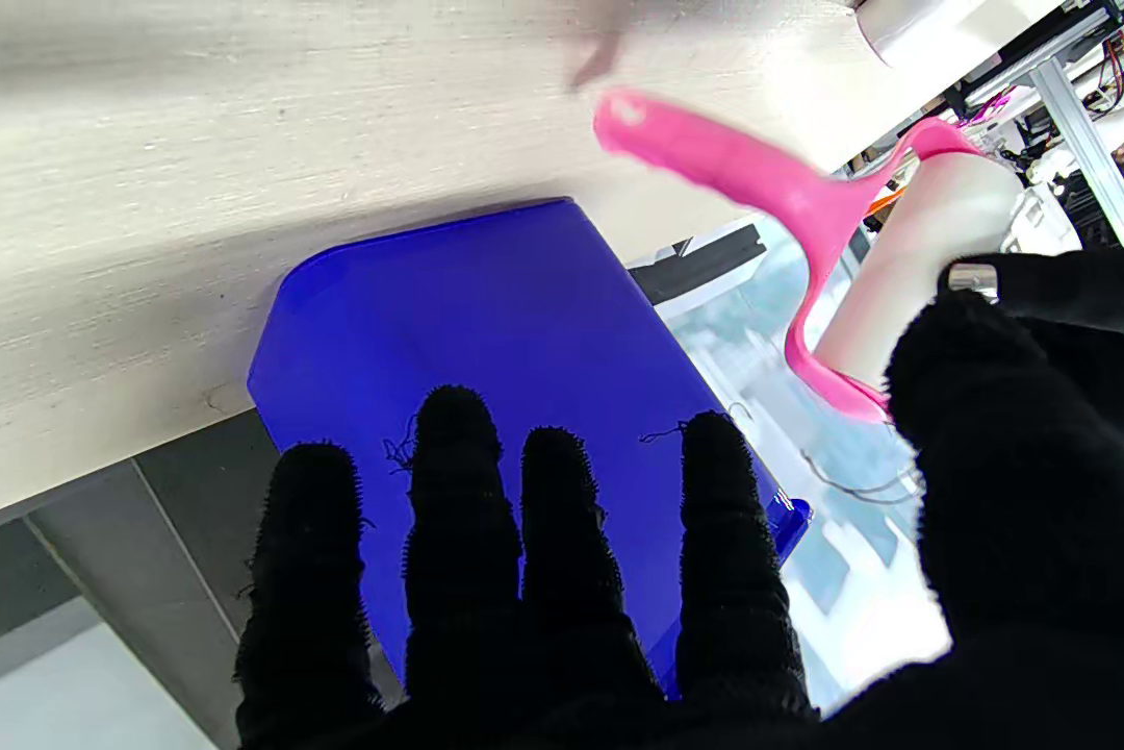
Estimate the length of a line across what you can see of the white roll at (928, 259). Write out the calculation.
Actual size ≈ 10.0 cm
Opposite edges: (861, 382), (984, 159)
Size in pixels = √((984 − 861)² + (382 − 159)²) = 255 px
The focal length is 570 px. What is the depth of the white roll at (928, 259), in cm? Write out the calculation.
Depth = focal length × actual size ÷ size in pixels = 570 × 10.0 ÷ 255 = 22.4 cm
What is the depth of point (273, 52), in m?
0.14
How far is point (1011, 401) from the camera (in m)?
0.07
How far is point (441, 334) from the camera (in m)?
0.25
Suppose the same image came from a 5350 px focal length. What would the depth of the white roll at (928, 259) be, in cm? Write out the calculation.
Depth = focal length × actual size ÷ size in pixels = 5350 × 10.0 ÷ 255 = 209.8 cm
